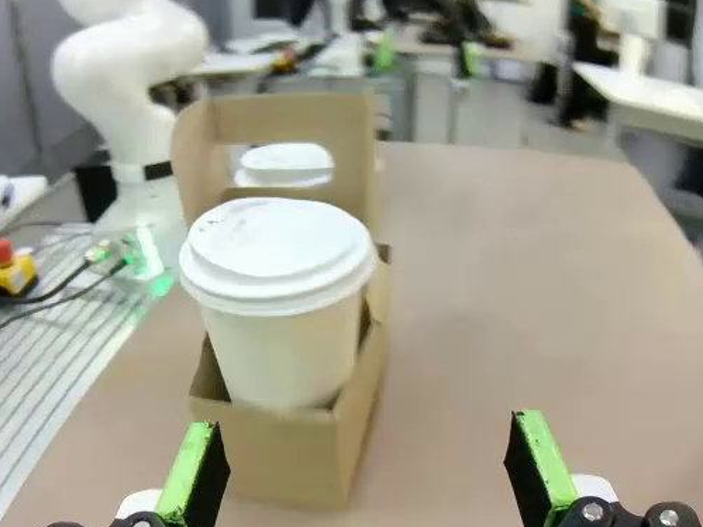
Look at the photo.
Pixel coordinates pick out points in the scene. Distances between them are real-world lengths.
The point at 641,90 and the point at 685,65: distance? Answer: Measured point to point, the point at 641,90 and the point at 685,65 are 2.88 metres apart.
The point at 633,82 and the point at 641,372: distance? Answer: Measured point to point, the point at 633,82 and the point at 641,372 are 1.62 metres apart.
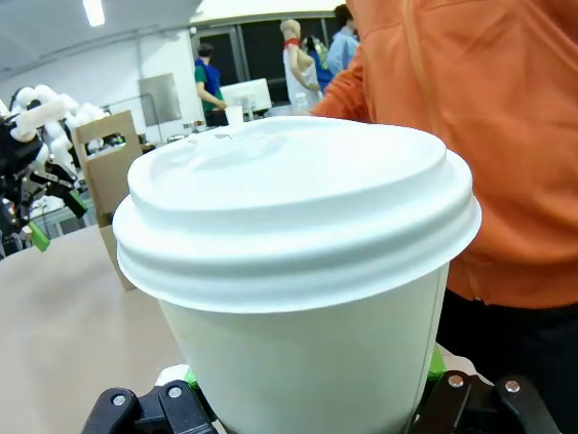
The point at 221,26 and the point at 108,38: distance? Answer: Measured point to point, the point at 221,26 and the point at 108,38 are 1.91 metres apart.
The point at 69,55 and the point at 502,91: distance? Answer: Measured point to point, the point at 69,55 and the point at 502,91 are 6.57 metres apart.
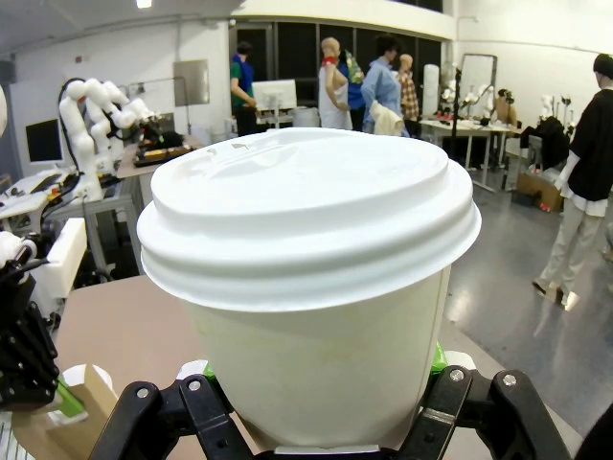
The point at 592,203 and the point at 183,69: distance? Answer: Measured point to point, the point at 592,203 and the point at 183,69 are 5.99 metres apart.
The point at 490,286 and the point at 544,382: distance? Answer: Measured point to point, the point at 490,286 and the point at 544,382 are 0.99 metres apart.
